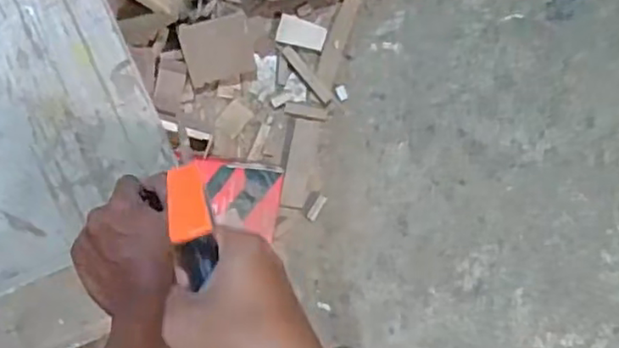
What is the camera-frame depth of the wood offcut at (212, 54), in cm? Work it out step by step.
Edges: (183, 57), (254, 41)
Physical size parallel to the image plane ≈ 14.4 cm
Size in the image = √((254 - 183)² + (57 - 41)²) = 73 px
Focal length ≈ 620 px
Depth = focal length × physical size / size in the image = 620 × 14.4 / 73 = 122.3 cm
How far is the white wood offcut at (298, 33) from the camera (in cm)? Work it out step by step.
Edges: (277, 26), (326, 38)
Physical size parallel to the image plane ≈ 10.2 cm
Size in the image = √((326 - 277)² + (38 - 26)²) = 50 px
Depth = focal length × physical size / size in the image = 620 × 10.2 / 50 = 126.5 cm
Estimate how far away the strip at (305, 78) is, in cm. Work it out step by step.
Edges: (282, 48), (331, 102)
Physical size parallel to the image plane ≈ 14.9 cm
Size in the image = √((331 - 282)² + (102 - 48)²) = 73 px
Depth = focal length × physical size / size in the image = 620 × 14.9 / 73 = 126.5 cm
